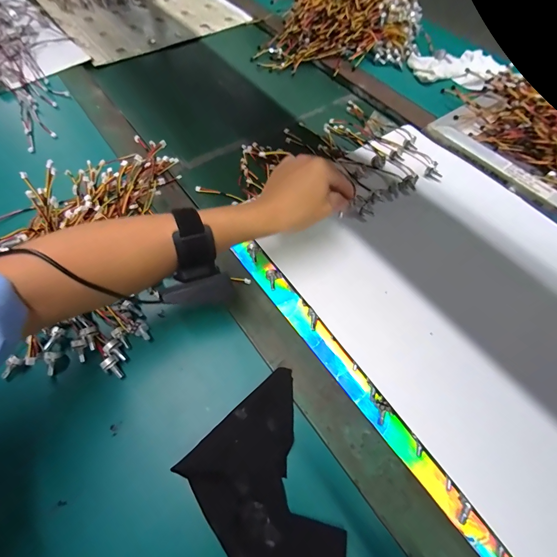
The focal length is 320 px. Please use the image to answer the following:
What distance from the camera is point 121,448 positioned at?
37.7 cm

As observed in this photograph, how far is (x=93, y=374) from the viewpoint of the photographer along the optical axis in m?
0.365

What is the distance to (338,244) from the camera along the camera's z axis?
43.1 cm

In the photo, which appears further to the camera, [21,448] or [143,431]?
[143,431]

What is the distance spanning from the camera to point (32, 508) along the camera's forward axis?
12.69 inches

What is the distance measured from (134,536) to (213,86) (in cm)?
73.1

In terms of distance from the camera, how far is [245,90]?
2.107 feet

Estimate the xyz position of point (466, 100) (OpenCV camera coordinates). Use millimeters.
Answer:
(332, -315, 556)

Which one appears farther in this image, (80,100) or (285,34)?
(285,34)

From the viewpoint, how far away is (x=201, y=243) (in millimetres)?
290

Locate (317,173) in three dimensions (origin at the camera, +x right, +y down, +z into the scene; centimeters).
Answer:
(3.9, -10.6, 31.9)

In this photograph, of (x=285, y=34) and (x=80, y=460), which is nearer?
(x=80, y=460)

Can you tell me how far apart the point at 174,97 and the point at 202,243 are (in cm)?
49.5

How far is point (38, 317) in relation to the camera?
260 mm

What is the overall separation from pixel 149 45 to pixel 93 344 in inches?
26.28

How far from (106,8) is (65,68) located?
0.918 feet

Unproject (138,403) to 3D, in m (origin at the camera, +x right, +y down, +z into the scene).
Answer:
(-0.176, 0.158, 0.396)

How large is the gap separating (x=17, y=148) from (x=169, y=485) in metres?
0.607

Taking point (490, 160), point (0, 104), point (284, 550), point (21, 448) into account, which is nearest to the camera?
point (284, 550)

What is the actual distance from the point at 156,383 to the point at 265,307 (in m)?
0.178

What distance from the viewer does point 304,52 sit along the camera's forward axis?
2.144 feet

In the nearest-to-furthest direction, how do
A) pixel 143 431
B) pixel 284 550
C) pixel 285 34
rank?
pixel 284 550 < pixel 143 431 < pixel 285 34

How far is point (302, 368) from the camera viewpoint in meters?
0.348
